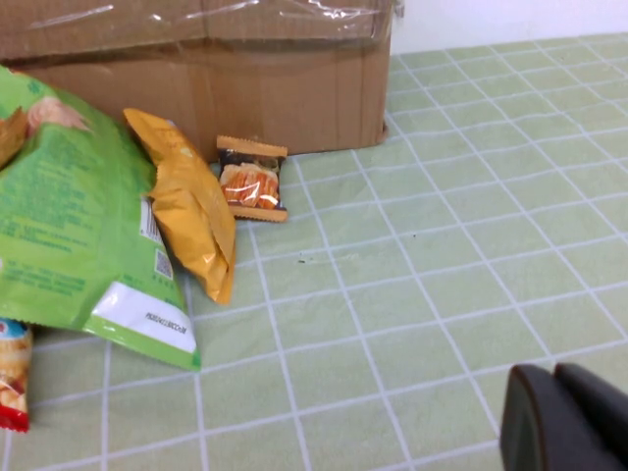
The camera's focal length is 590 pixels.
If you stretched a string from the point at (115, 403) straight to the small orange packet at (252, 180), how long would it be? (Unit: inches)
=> Approximately 7.1in.
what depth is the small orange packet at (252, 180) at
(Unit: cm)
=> Approximately 42.2cm.
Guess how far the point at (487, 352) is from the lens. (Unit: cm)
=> Approximately 33.0cm.
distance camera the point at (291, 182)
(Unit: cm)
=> Approximately 45.4cm.
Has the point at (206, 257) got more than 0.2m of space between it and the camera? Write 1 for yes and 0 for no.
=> 1
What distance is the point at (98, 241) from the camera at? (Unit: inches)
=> Approximately 11.7in.
